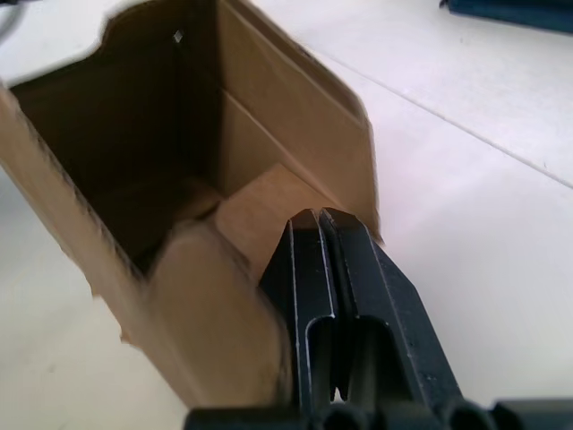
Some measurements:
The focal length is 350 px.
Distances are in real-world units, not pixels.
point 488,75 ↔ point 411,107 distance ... 8.8 cm
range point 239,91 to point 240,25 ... 2.4 cm
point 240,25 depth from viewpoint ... 11.8 cm
